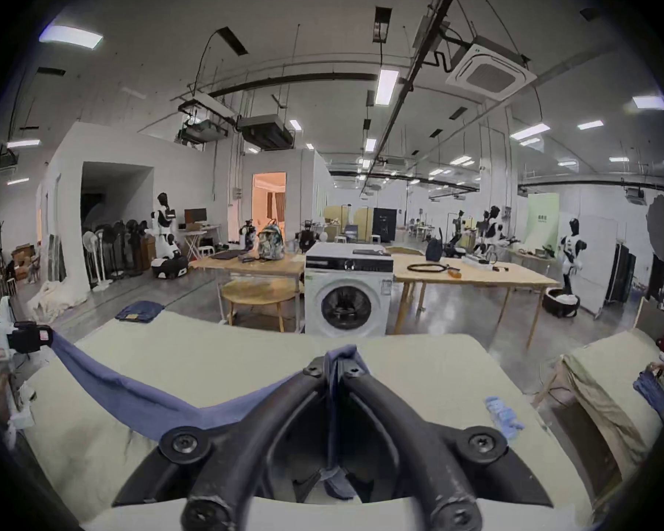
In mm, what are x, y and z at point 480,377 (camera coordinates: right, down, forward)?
(579, 436, 601)

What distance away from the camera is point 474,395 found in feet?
1.726

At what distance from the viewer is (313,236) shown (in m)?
2.737

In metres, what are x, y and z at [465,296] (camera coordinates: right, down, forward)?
(2.209, 0.505, 2.997)

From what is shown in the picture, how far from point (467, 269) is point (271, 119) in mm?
5198

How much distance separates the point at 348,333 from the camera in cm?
145.9

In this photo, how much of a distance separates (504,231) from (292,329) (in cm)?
645.8

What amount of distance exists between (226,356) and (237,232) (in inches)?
240.22

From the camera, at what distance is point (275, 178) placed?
6.149 meters

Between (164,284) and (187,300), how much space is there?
1.011m

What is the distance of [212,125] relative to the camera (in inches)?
162.83

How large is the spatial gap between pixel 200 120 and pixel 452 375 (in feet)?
22.465

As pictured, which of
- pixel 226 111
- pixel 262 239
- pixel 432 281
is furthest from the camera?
pixel 226 111

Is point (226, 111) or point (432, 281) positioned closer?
point (432, 281)

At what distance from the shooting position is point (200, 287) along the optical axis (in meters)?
2.891

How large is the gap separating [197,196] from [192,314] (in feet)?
14.675

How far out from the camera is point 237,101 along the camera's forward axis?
175.08 inches

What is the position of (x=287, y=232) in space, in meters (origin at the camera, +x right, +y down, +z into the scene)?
(-1.377, -1.009, 6.331)

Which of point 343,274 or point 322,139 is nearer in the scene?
point 343,274

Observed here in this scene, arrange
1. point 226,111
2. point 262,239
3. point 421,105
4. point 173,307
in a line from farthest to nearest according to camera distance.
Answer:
point 421,105, point 226,111, point 173,307, point 262,239

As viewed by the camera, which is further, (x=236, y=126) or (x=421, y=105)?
(x=421, y=105)

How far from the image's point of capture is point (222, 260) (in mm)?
1592

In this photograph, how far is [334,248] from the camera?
64.56 inches
